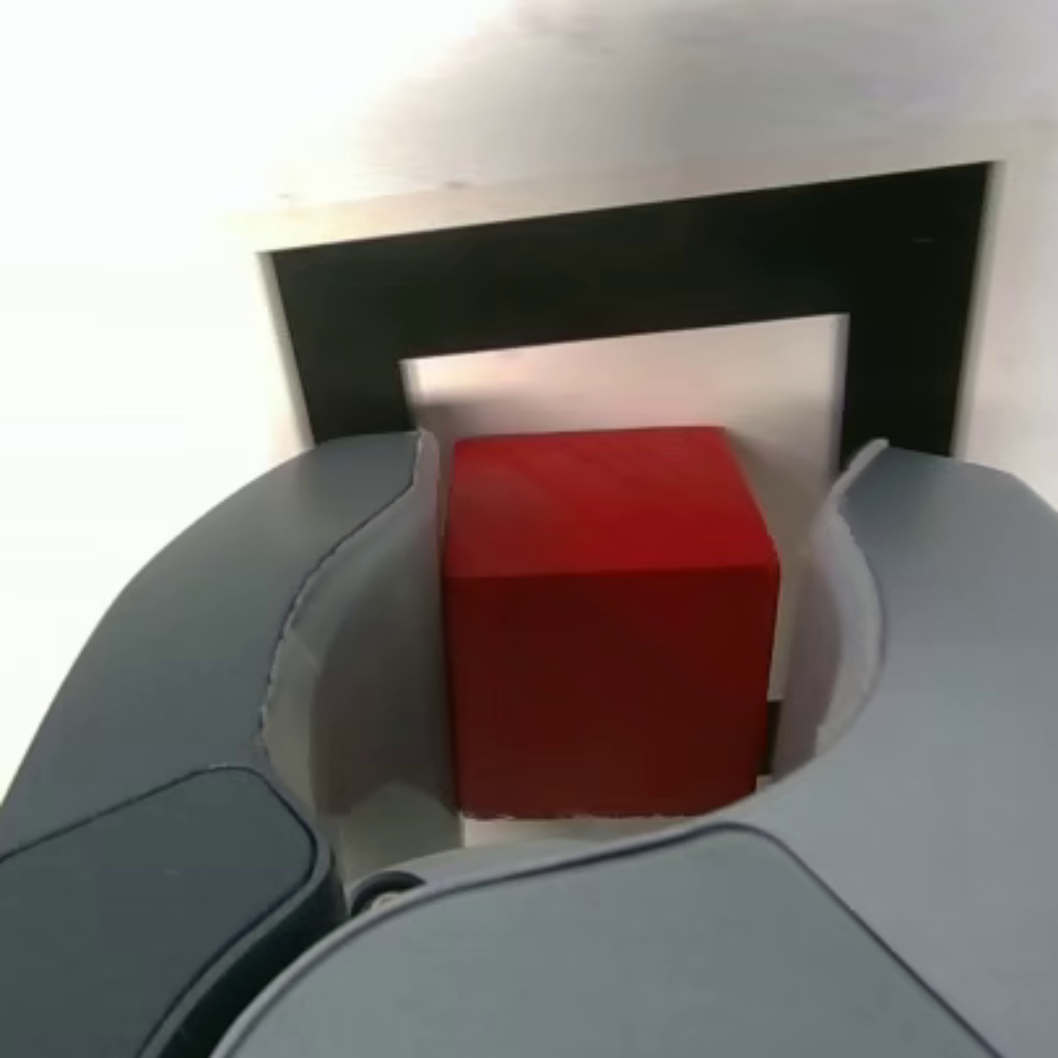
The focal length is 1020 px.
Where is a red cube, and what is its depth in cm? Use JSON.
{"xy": [609, 554], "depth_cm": 12.1}
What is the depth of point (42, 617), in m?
0.182
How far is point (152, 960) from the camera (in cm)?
6.3
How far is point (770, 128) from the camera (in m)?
0.129
